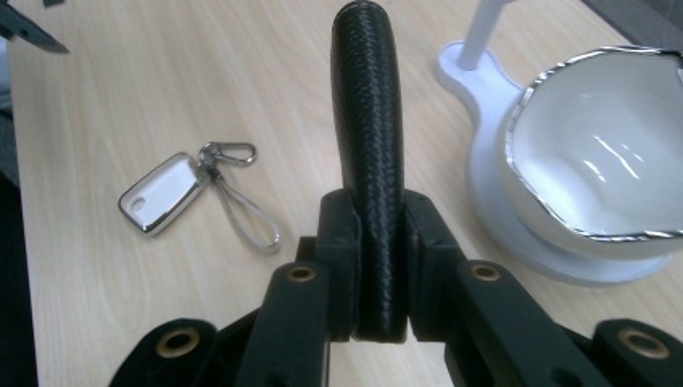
At its longest, the silver key fob measures roughly 67 millimetres.
The z-distance from the camera to the silver key fob is 272 millimetres.
The camera is separated from the rounded white bowl by 251 millimetres.
